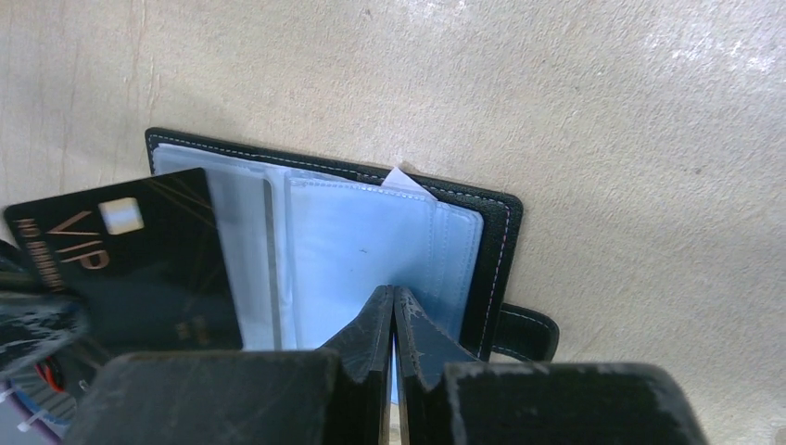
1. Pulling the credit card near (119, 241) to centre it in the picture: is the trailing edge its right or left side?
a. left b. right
a. left
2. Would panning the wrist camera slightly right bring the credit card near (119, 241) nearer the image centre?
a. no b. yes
a. no
